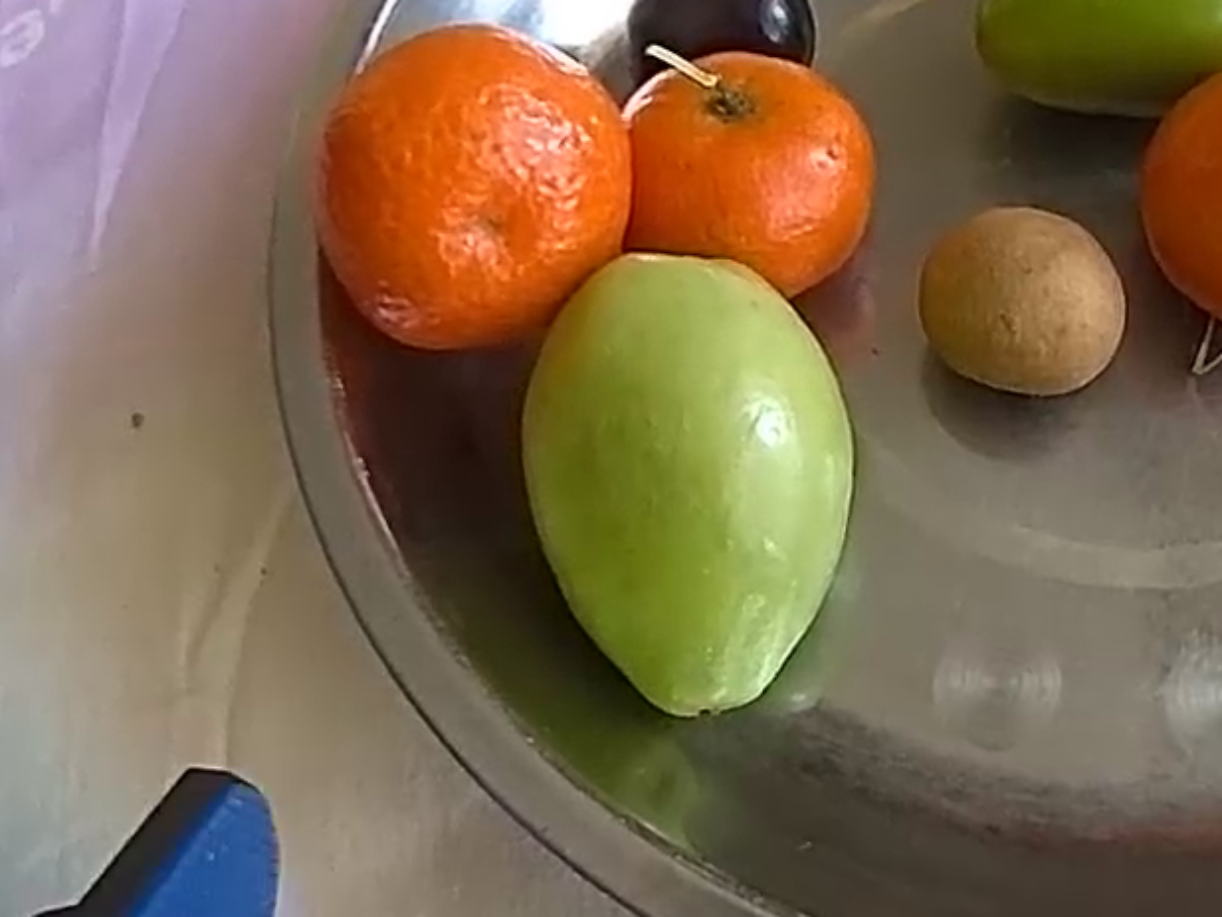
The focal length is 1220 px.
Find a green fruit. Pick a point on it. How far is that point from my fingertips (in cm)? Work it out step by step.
Where the fingertips would meet: pixel (780, 760), depth ≈ 12.9 cm
Green fruit: pixel (686, 416), depth ≈ 13.5 cm
Forward = object depth − fingertip depth = 13.5 − 12.9 = 0.6 cm
Right of the fingertips ≈ -1.0 cm
Down from the fingertips ≈ -3.7 cm
Distance = √(forward² + right² + down²) = √(0.6² + (-1.0)² + (-3.7)²) = 3.9 cm
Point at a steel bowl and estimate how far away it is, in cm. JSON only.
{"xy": [1005, 803], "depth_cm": 14.5}
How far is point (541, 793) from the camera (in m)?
0.121
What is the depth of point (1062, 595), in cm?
15.7
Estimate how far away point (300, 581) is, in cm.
16.4
